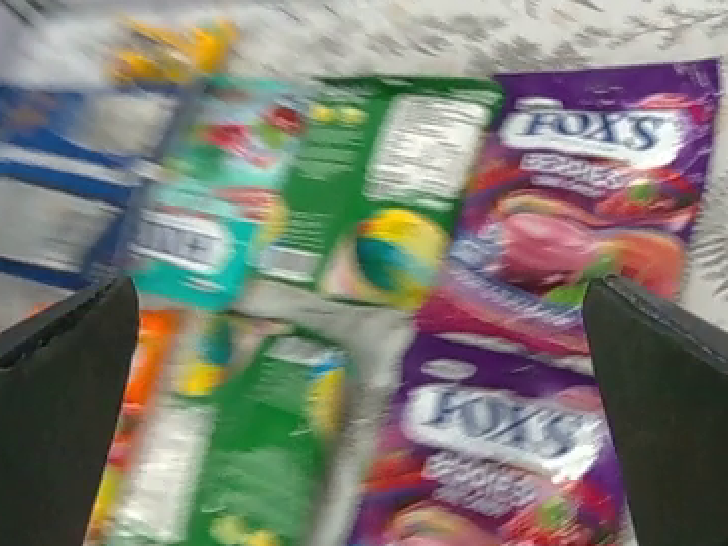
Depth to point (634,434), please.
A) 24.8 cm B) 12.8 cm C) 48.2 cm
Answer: B
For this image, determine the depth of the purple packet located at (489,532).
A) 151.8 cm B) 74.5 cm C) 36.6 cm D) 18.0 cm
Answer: C
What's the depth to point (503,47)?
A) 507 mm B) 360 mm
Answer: A
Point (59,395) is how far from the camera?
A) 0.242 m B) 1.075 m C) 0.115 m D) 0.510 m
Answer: C
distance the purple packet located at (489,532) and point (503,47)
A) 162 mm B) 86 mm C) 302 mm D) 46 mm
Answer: C
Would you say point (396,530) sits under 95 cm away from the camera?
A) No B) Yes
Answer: B
